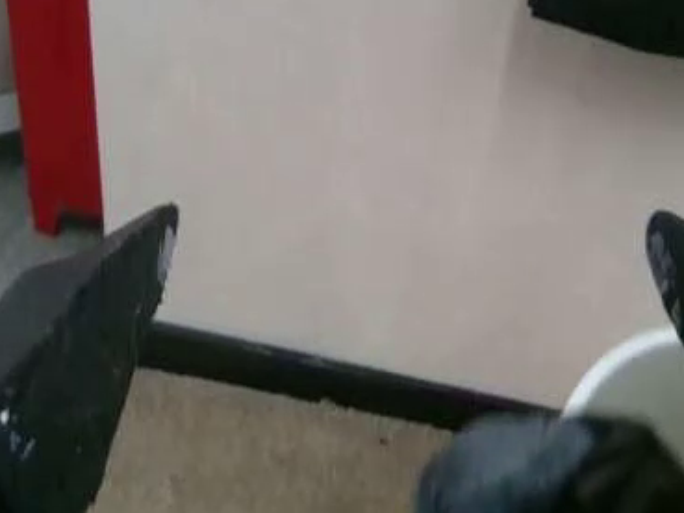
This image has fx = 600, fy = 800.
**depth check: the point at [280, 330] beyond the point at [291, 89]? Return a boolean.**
true

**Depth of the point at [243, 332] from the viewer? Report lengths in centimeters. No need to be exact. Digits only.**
68

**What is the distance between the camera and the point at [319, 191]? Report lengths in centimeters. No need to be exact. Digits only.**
59

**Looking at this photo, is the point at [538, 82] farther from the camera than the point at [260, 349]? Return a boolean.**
false

